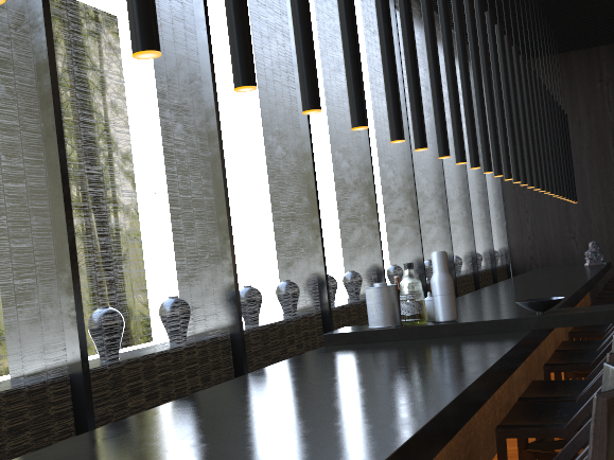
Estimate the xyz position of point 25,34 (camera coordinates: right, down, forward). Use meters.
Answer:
(-1.10, -0.76, 3.66)

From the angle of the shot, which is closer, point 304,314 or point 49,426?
point 49,426

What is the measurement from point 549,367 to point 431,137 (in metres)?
6.23

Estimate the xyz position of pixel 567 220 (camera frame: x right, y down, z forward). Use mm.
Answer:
(4023, -135, 14603)

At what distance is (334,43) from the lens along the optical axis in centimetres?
747

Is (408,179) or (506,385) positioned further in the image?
(408,179)

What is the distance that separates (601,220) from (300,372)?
11749 millimetres

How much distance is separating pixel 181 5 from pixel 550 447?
2.87 metres

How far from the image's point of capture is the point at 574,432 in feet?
10.4

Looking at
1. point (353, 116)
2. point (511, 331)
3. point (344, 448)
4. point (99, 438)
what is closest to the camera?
point (344, 448)

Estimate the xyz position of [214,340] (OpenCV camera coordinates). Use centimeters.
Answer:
(-48, 57, 483)

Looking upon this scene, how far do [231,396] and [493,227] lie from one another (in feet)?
40.3

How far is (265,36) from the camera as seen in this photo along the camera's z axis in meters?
6.06

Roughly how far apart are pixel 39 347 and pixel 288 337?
239cm

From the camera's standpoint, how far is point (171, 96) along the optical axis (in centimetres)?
471

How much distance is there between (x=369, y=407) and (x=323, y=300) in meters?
3.84

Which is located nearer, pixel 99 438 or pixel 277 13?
pixel 99 438

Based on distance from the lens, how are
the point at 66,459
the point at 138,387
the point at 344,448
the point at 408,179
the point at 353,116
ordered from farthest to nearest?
1. the point at 408,179
2. the point at 138,387
3. the point at 353,116
4. the point at 66,459
5. the point at 344,448

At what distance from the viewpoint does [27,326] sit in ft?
12.0

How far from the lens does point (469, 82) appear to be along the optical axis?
18.6 ft

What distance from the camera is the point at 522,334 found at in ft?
13.7

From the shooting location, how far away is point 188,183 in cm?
509

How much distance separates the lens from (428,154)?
408 inches
